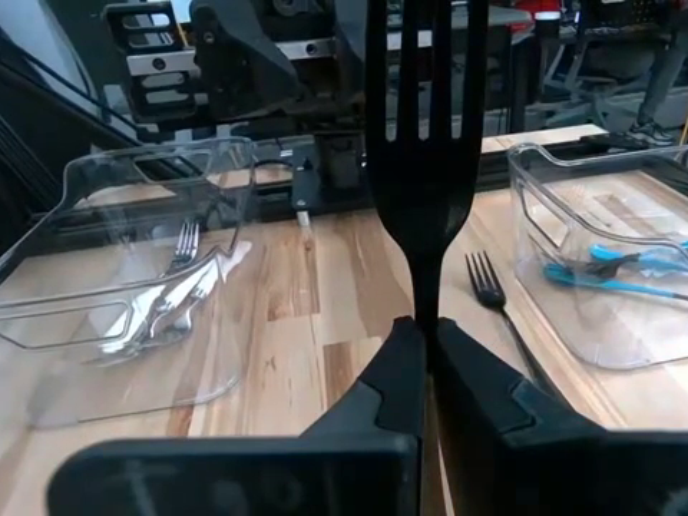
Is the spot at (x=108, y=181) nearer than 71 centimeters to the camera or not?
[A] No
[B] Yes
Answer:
[B] Yes
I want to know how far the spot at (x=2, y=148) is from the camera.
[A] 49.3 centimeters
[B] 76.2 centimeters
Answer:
[A] 49.3 centimeters
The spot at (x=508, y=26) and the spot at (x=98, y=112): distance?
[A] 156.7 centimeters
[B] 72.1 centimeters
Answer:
[B] 72.1 centimeters
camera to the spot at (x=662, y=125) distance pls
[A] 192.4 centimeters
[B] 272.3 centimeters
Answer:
[B] 272.3 centimeters
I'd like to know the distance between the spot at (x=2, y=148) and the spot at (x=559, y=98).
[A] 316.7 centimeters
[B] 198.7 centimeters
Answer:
[A] 316.7 centimeters
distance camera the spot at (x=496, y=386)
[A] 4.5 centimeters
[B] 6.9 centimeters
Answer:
[B] 6.9 centimeters
